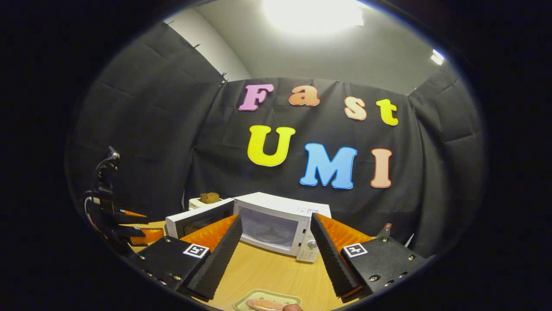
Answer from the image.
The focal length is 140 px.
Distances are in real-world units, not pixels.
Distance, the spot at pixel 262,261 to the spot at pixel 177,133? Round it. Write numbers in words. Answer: one hundred eighteen centimetres
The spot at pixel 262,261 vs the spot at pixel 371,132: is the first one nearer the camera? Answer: yes
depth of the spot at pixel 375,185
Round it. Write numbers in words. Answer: seventy centimetres
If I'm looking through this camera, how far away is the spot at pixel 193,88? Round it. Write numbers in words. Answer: ninety-five centimetres
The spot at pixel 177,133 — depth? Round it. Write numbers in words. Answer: ninety-three centimetres
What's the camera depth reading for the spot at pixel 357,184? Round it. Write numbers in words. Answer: seventy-five centimetres
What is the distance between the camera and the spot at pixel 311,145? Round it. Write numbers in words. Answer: eighty-seven centimetres
